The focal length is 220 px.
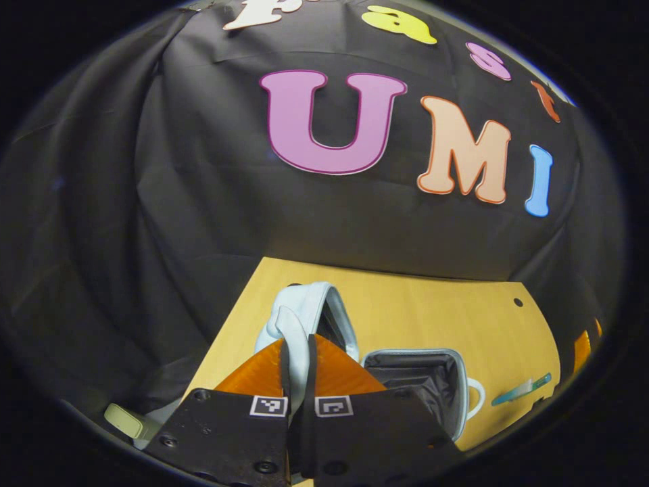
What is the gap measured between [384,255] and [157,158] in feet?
2.49

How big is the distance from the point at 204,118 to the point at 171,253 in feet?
1.62

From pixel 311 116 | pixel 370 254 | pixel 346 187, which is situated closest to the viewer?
pixel 311 116

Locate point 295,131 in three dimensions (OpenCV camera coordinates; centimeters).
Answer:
(-6.0, -29.5, 43.7)

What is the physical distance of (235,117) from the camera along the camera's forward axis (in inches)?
16.05

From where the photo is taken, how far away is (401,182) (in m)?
0.51

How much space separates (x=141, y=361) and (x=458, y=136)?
1272 millimetres

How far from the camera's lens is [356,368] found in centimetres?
9.5

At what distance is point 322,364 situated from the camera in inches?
3.92

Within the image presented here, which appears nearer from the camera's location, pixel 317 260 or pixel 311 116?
pixel 311 116

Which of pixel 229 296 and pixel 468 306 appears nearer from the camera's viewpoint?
pixel 468 306

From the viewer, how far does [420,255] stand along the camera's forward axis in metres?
0.64

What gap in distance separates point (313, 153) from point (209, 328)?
889 mm

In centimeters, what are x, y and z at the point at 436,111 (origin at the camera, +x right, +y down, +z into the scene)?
(28.4, -36.0, 38.1)

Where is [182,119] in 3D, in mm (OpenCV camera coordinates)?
(-362, -381, 389)

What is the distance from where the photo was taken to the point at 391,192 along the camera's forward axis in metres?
0.52

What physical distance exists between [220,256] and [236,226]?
146 millimetres

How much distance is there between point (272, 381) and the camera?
8.1cm

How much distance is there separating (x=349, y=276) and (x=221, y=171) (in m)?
0.50

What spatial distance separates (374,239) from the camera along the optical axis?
616 millimetres

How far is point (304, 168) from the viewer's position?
0.49 meters

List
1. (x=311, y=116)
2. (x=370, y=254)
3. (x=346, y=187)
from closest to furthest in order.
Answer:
(x=311, y=116) → (x=346, y=187) → (x=370, y=254)

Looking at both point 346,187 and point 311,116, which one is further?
point 346,187
